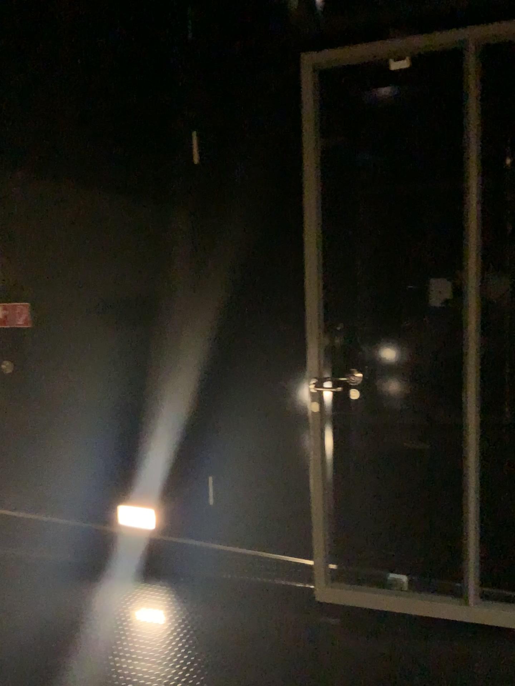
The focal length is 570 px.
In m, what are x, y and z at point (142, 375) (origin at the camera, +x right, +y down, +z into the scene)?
(-0.65, 0.23, 3.28)

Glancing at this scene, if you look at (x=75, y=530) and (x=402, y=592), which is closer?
(x=402, y=592)

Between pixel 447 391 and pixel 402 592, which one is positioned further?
pixel 402 592

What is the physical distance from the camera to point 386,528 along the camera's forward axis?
2.77 meters

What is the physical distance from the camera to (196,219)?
9.97ft

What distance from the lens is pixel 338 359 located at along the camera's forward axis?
2.78 meters

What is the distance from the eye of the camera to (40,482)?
3.66m

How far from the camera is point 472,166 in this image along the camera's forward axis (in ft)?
7.66

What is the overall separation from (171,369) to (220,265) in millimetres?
661

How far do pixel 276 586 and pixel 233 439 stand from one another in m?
0.78

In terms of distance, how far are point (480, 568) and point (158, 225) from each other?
2311 mm

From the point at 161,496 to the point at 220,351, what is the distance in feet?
3.08

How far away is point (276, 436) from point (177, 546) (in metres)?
0.95

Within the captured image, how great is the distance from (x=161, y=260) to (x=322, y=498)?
1.52 meters

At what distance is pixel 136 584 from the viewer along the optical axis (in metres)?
3.17

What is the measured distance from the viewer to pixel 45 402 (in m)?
3.57

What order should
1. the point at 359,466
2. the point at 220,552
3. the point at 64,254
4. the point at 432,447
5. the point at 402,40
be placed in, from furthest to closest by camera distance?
the point at 64,254 > the point at 220,552 > the point at 359,466 > the point at 432,447 > the point at 402,40

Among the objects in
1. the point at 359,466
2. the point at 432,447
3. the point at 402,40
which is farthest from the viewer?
the point at 359,466

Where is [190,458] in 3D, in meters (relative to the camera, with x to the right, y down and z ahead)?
(-0.37, 0.69, 3.22)

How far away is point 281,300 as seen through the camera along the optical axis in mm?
2885

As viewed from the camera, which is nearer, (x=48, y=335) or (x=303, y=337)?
(x=303, y=337)

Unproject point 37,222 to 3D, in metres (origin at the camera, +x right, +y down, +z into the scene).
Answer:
(-1.32, -0.68, 3.44)

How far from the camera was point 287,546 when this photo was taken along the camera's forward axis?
3.00 m
